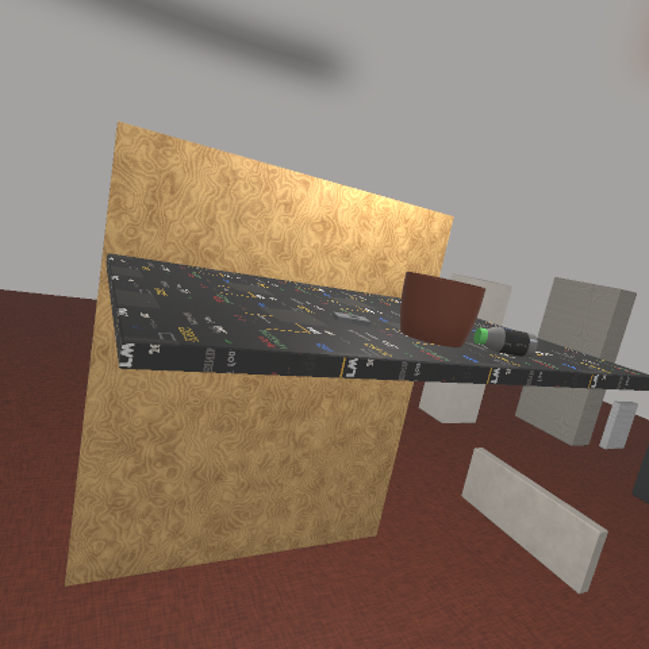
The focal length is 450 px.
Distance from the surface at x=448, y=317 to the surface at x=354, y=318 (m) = 0.167
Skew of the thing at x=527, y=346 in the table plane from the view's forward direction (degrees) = 86
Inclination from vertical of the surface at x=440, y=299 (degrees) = 3
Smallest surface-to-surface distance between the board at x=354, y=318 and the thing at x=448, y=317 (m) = 0.056
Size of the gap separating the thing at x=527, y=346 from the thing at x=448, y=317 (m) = 0.013
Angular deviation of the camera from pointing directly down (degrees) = 80
